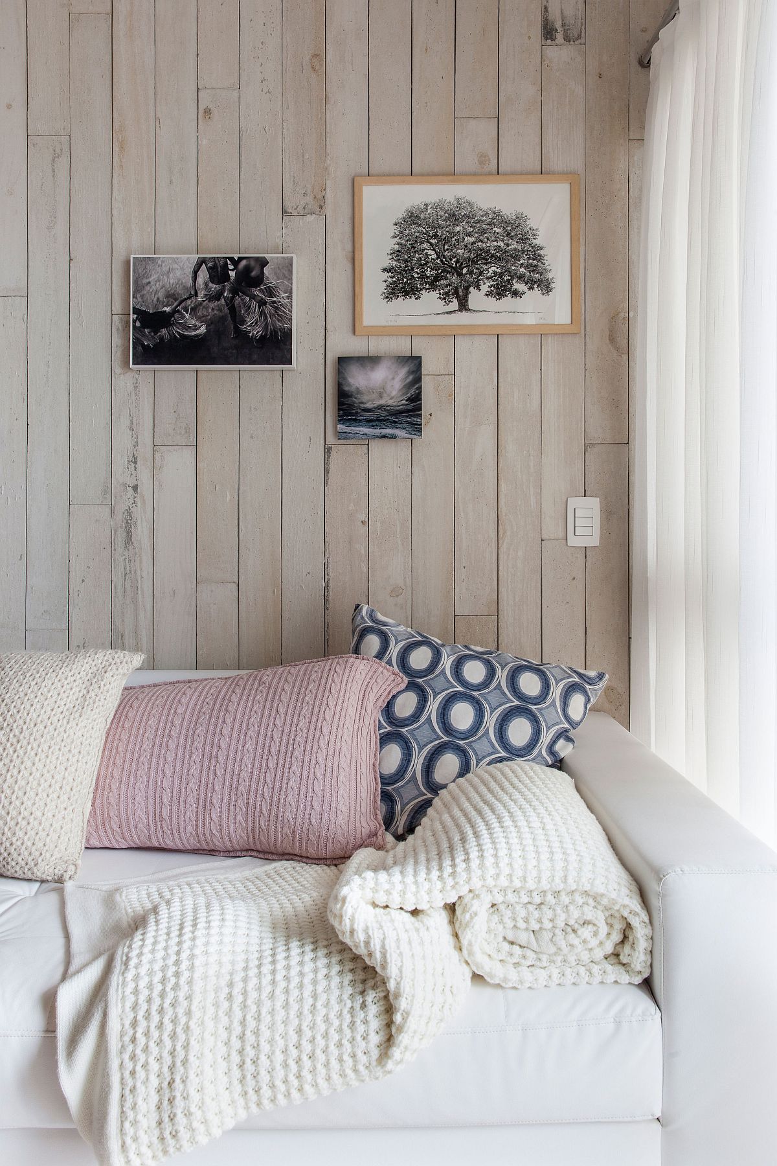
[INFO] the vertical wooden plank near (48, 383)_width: 0.10 m
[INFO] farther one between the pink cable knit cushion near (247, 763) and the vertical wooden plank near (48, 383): the vertical wooden plank
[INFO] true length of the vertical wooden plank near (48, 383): 1.20 m
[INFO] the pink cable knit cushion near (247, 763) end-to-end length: 0.56 m
